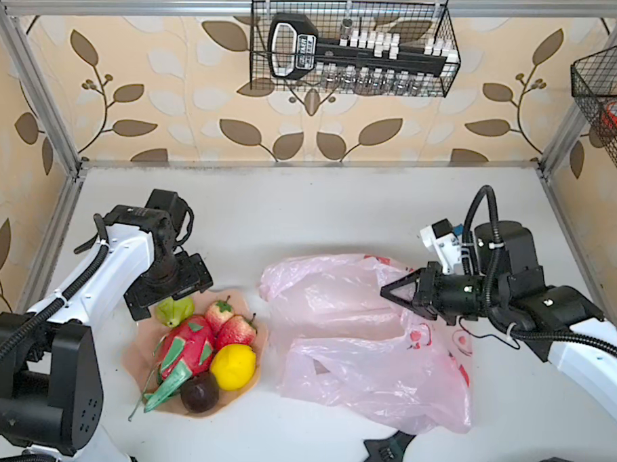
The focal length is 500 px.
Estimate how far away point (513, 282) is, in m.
0.60
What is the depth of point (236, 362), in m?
0.82
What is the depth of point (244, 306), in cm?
92.0
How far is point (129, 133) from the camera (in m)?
1.20
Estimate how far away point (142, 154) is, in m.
1.26
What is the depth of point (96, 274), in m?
0.54
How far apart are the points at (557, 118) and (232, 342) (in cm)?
90.2
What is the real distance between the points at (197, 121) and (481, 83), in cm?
63.9
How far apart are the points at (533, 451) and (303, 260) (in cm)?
48.2
